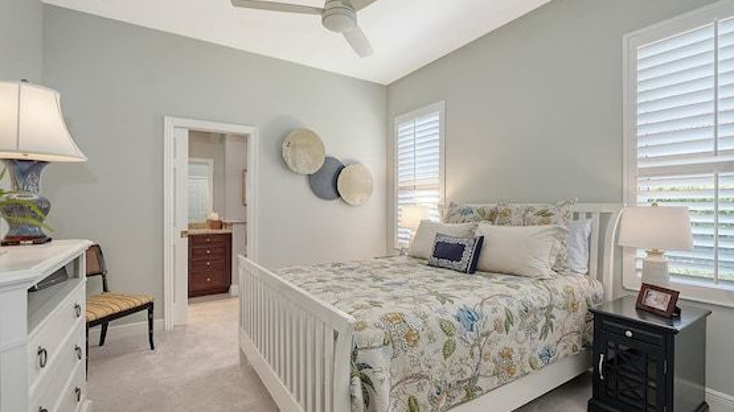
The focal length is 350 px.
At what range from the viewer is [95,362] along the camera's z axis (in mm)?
2719

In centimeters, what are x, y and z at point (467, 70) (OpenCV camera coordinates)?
(107, -143, 372)

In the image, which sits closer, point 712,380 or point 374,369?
point 374,369

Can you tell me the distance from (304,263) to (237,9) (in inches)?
107

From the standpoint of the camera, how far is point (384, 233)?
4.90 meters

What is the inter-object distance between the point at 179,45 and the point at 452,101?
9.51ft

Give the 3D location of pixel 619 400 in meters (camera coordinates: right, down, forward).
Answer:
(1.43, 1.10, 1.96)

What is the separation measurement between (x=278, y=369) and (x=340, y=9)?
2115 millimetres

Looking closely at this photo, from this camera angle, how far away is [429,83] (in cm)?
422

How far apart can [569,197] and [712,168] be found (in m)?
0.85

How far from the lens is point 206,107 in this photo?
12.0 ft

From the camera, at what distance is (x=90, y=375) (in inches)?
98.6

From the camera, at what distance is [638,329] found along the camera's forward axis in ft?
6.21

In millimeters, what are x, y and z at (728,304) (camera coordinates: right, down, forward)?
(2085, 570, 2016)

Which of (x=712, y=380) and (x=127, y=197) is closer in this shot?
(x=712, y=380)

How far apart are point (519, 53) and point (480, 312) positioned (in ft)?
8.42

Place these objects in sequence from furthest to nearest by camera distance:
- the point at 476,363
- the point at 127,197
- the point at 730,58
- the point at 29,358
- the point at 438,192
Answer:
the point at 438,192, the point at 127,197, the point at 730,58, the point at 476,363, the point at 29,358

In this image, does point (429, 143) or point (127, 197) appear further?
point (429, 143)

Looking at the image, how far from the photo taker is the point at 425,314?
1552 mm

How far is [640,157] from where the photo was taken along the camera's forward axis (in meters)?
2.39

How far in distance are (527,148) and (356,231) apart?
2354 millimetres

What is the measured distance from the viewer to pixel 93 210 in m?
3.14

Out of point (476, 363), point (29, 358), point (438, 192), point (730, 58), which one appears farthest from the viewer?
point (438, 192)
